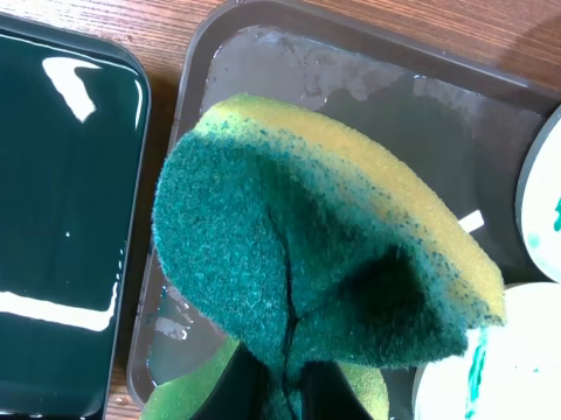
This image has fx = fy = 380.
Input: i need the depth for the spot at pixel x=351, y=28
Answer in a sentence.
Output: In this image, the depth of the spot at pixel x=351, y=28 is roughly 22.6 centimetres.
Input: Estimate the distance from the camera to the spot at pixel x=538, y=70. Answer in a sentence.
Output: From the look of it, the spot at pixel x=538, y=70 is 25.9 centimetres from the camera.
Input: Check whether the spot at pixel x=236, y=65 lies at a greater depth than the spot at pixel x=531, y=340.
Output: Nope
Input: Can you measure the spot at pixel x=351, y=28 to the spot at pixel x=525, y=278? Answer in a sentence.
Output: As the crow flies, the spot at pixel x=351, y=28 to the spot at pixel x=525, y=278 is 23.9 centimetres.
Input: Is the spot at pixel x=525, y=278 farther from the camera than the spot at pixel x=541, y=23, or is it the other way around? Answer in a sentence.
Output: Of the spot at pixel x=525, y=278 and the spot at pixel x=541, y=23, the more remote from the camera is the spot at pixel x=525, y=278.
Input: The spot at pixel x=102, y=386: less than 70 centimetres from camera?
Output: Yep
Input: distance from the spot at pixel x=538, y=70 to the spot at pixel x=236, y=65? Answer in a sentence.
Output: The spot at pixel x=538, y=70 and the spot at pixel x=236, y=65 are 20.8 centimetres apart.
